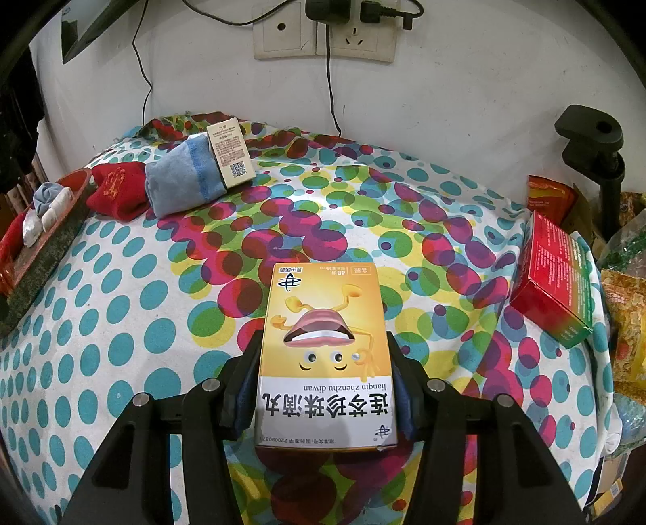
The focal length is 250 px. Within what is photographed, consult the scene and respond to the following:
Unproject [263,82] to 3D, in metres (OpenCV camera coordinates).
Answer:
(-0.076, -0.245, 0.242)

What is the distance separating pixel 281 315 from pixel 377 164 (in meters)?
0.211

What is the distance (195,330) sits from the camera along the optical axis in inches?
5.01

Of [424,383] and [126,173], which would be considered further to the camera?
[126,173]

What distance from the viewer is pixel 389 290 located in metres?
0.146

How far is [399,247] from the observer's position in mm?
166

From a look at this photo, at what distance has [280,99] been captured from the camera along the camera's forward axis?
10.03 inches

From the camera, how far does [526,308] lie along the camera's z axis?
0.129m

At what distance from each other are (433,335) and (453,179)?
19.1 centimetres

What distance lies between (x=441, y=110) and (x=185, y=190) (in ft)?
0.853

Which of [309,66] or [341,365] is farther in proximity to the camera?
[309,66]

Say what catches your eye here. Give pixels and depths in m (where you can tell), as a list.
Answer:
- blue sock (181, 181): 0.168 m
- white box (229, 151): 0.183 m
- black clamp stand (594, 141)
- red sock (117, 189): 0.167 m
- yellow medicine box (323, 347): 0.093 m

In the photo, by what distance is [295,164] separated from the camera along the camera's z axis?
242 mm

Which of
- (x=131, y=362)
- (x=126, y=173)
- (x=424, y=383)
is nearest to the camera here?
(x=424, y=383)

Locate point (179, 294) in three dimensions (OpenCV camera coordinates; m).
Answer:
(-0.093, 0.013, 0.142)

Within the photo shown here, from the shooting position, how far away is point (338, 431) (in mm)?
72

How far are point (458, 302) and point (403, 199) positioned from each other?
10.2 centimetres

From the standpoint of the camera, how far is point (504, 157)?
199mm
